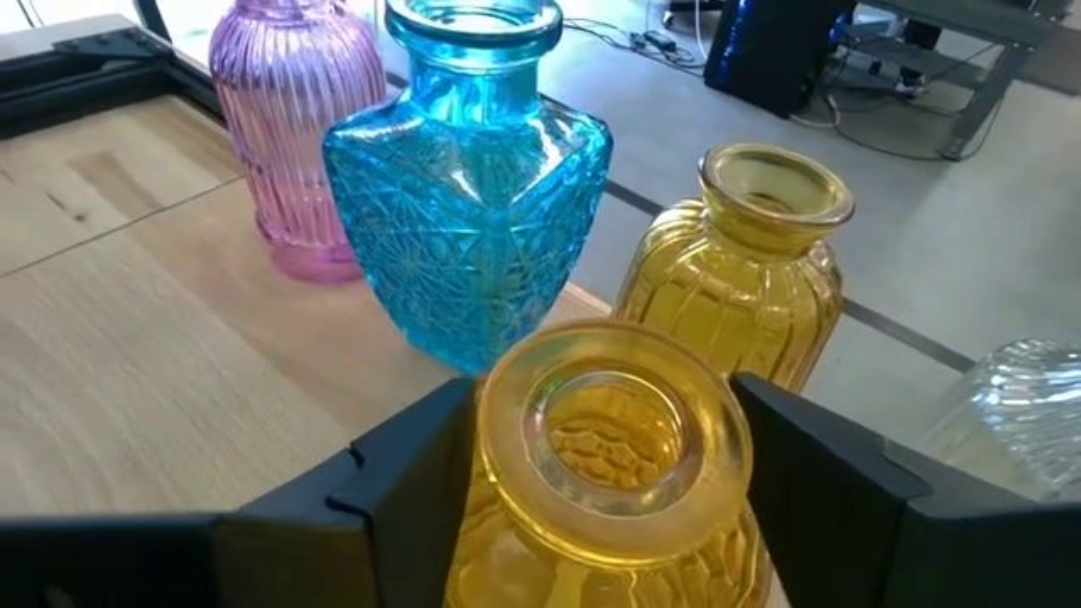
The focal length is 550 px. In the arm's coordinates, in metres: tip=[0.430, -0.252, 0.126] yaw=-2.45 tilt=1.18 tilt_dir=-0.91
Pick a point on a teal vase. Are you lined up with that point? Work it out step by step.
Teal vase: pixel (468, 201)
Going straight down, the gripper lands at: (604, 397)
Gap right in the image ~ -0.033 m
Gap up in the image ~ 0.057 m
Image right, in the arm's axes = (cos(yaw), sin(yaw)) = (cos(-2.45), sin(-2.45)) = (-0.770, -0.638)
Image up, in the arm's axes = (-sin(yaw), cos(yaw)) = (0.638, -0.770)
Move = gap right * image right + gap up * image up = -0.033 * (-0.770, -0.638) + 0.057 * (0.638, -0.770) = (0.062, -0.023) m
New position = tip + move = (0.430, -0.252) + (0.062, -0.023) = (0.492, -0.275) m
Length of the move = sqrt(0.062**2 + (-0.023)**2) = 0.066 m
Lined up (within 0.02 m)? 0.066 >= 0.02, so no
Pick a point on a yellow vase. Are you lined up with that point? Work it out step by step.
Yellow vase: pixel (610, 456)
Going straight down, the gripper lands at: (604, 397)
Gap right in the image ~ -0.001 m
Gap up in the image ~ -0.017 m
Image right, in the arm's axes = (cos(yaw), sin(yaw)) = (cos(-2.45), sin(-2.45)) = (-0.770, -0.638)
Image up, in the arm's axes = (-sin(yaw), cos(yaw)) = (0.638, -0.770)
Move = gap right * image right + gap up * image up = -0.001 * (-0.770, -0.638) + (-0.017) * (0.638, -0.770) = (-0.010, 0.014) m
New position = tip + move = (0.430, -0.252) + (-0.010, 0.014) = (0.420, -0.238) m
Length of the move = sqrt((-0.010)**2 + 0.014**2) = 0.017 m
Lined up (within 0.02 m)? 0.017 < 0.02, so yes
